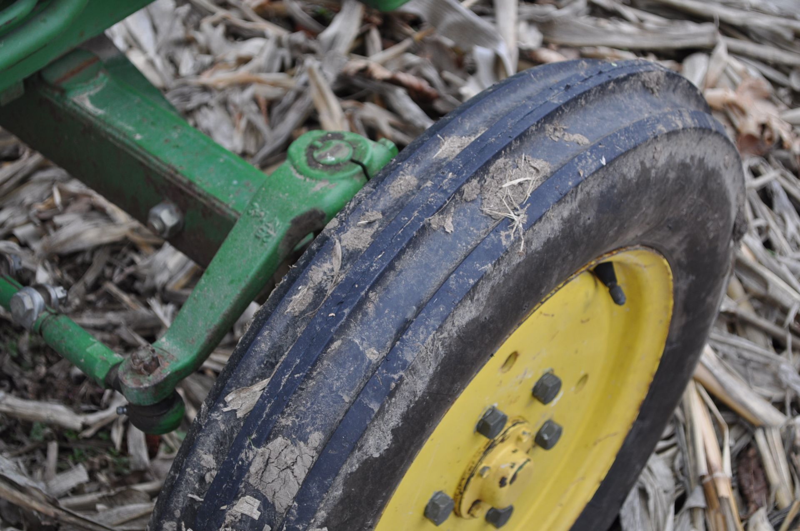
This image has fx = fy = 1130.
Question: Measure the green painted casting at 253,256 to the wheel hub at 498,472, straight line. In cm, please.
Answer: about 26.6 centimetres

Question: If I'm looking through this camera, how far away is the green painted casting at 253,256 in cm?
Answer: about 81.2 centimetres

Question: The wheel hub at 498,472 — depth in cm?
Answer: about 89.7 centimetres

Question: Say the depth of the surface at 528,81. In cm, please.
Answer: about 82.1 centimetres

